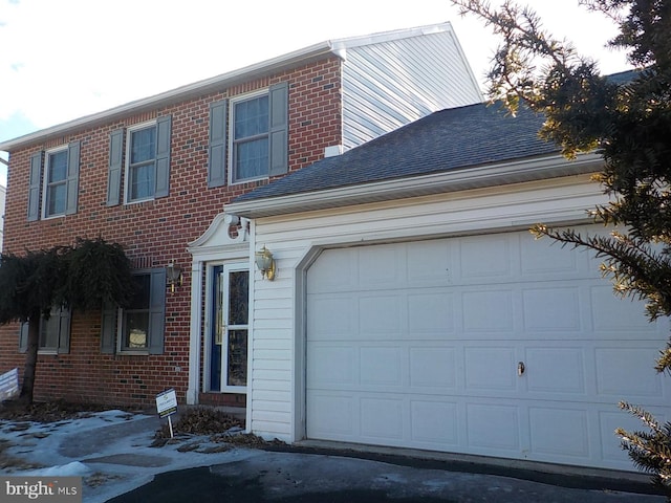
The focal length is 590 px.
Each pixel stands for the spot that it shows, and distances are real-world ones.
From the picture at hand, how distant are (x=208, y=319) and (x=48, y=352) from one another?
4188mm

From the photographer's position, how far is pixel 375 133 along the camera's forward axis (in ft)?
32.4

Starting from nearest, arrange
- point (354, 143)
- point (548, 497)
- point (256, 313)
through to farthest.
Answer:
1. point (548, 497)
2. point (256, 313)
3. point (354, 143)

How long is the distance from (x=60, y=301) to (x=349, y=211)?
18.3 ft

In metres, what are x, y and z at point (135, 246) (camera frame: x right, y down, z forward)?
(-3.61, -0.09, 10.70)

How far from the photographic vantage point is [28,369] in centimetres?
1043

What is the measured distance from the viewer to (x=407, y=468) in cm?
560

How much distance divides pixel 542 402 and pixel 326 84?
572cm

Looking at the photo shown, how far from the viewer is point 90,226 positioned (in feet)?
37.8

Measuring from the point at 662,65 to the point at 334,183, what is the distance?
4740 millimetres

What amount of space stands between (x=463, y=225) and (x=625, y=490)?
2778 millimetres

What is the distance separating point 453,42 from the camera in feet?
45.2

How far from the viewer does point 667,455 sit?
2.06 metres

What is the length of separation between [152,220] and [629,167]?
31.2 ft

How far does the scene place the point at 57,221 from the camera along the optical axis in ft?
39.7

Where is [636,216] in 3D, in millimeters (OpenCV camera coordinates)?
(1115, -130, 2191)

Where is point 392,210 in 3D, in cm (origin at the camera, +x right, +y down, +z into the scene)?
(63, -46, 658)

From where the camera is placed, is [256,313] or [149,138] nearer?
[256,313]

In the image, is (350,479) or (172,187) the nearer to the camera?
(350,479)

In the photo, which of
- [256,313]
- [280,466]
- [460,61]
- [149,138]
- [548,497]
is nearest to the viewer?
[548,497]

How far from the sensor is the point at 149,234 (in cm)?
1058

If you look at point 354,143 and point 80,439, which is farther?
point 354,143

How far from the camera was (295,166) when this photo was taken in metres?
9.16
